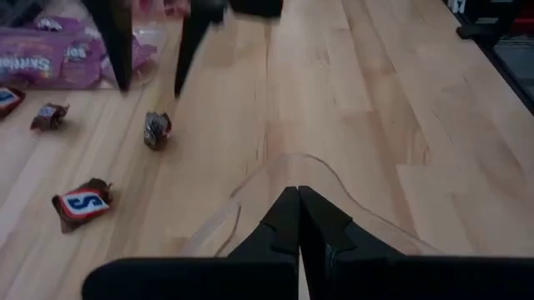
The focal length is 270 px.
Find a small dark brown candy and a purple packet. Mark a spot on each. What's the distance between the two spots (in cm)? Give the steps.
Small dark brown candy: at (47, 120), depth ≈ 29.1 cm
Purple packet: at (32, 48), depth ≈ 33.7 cm
Gap across the image ≈ 11.1 cm
Depth gap = 33.7 − 29.1 = 4.6 cm
Straight-line distance = √(gap across the image² + depth gap²) = √(11.1² + 4.6²) = 12.0 cm
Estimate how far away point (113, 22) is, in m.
0.192
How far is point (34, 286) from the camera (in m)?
0.216
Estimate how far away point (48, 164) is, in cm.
28.2
